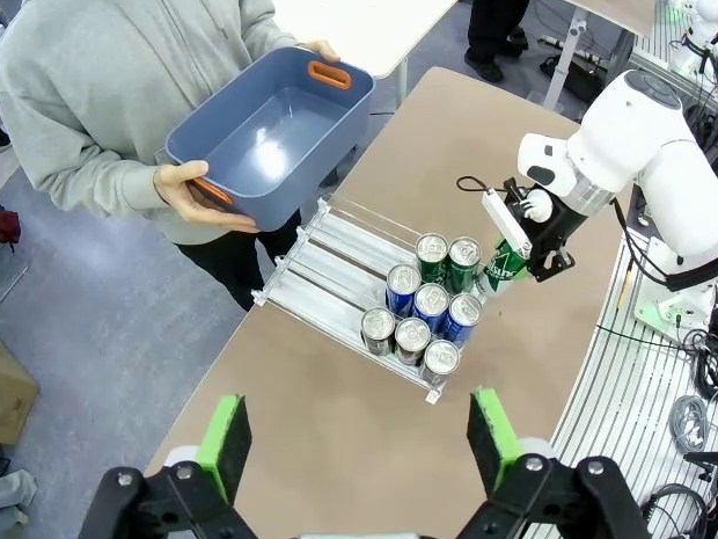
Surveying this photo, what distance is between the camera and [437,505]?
60.7cm

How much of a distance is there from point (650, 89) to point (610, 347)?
0.679 m

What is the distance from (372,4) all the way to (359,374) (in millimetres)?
1143

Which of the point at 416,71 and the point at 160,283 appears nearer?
the point at 160,283

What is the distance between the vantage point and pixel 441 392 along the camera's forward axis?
2.236ft

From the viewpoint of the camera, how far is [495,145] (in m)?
0.893

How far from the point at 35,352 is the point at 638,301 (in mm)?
2524

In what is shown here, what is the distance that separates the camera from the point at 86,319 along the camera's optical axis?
1.738 metres

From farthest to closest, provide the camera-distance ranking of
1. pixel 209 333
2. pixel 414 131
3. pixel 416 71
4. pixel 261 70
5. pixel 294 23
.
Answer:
pixel 416 71 → pixel 209 333 → pixel 294 23 → pixel 414 131 → pixel 261 70

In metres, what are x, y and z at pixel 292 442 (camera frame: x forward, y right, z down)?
(0.665, -0.114, 0.294)

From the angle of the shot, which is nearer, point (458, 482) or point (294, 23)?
point (458, 482)

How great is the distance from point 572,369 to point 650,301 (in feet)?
1.213

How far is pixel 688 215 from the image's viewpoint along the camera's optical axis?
0.347 m

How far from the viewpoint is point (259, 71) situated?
59.0 cm

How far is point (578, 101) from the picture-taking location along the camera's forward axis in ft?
7.109

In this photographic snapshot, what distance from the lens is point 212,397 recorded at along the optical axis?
70.3 cm

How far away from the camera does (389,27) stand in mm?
1105

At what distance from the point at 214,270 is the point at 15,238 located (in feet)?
5.805

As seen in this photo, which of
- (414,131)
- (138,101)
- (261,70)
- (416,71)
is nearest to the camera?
(138,101)

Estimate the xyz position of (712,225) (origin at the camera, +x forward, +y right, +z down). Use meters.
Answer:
(0.335, 0.385, -0.048)

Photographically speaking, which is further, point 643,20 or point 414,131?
point 643,20

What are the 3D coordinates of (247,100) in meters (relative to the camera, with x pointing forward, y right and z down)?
(0.604, -0.176, -0.266)

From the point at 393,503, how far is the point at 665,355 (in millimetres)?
727
